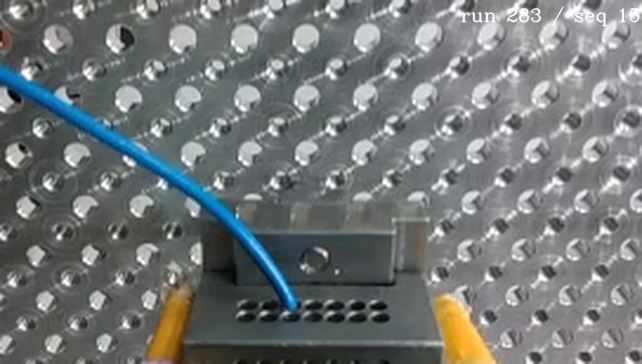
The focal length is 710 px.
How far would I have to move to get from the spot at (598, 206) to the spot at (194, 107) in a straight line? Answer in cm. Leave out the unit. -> 14.8
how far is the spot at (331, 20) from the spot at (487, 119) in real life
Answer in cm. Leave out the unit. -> 6.3
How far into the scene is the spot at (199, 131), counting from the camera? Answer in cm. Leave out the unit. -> 24.4
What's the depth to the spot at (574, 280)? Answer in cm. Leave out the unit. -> 27.2
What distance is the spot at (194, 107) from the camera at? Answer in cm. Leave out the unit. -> 24.1
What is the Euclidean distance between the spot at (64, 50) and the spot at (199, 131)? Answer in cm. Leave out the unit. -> 5.0
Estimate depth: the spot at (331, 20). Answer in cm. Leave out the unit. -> 23.1
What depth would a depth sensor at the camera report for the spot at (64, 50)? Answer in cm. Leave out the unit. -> 23.2
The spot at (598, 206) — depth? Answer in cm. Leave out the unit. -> 26.0
